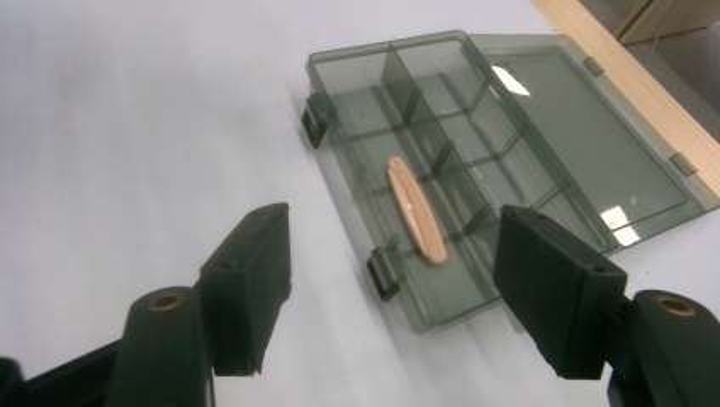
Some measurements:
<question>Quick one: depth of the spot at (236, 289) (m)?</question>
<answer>roughly 0.066 metres</answer>
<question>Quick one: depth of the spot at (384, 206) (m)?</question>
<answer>roughly 0.252 metres</answer>
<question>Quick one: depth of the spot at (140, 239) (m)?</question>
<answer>roughly 0.220 metres</answer>
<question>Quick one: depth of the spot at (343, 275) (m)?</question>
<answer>roughly 0.227 metres</answer>
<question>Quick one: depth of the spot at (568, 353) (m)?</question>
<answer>roughly 0.070 metres</answer>
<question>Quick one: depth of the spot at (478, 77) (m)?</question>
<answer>roughly 0.290 metres</answer>
